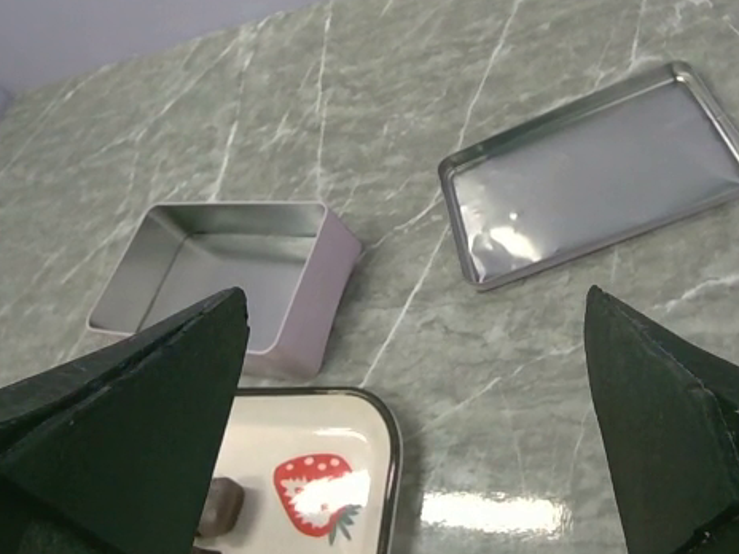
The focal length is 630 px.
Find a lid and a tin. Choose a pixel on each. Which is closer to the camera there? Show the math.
Lid: at (598, 175), depth ≈ 42.3 cm
Tin: at (223, 266), depth ≈ 52.0 cm
Depths: 42.3 < 52.0
Answer: lid
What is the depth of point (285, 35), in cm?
68.4
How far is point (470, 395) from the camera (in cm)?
37.3
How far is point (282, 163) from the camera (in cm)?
56.5
